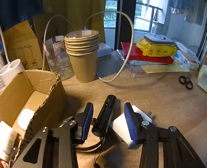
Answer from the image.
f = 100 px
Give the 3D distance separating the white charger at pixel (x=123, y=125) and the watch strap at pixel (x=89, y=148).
60 mm.

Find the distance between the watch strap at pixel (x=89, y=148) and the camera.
111 mm.

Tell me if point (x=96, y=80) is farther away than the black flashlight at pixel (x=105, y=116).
Yes.

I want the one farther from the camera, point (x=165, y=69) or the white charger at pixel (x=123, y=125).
Point (x=165, y=69).

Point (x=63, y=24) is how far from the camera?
260 mm.

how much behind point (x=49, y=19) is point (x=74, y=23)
76 mm.

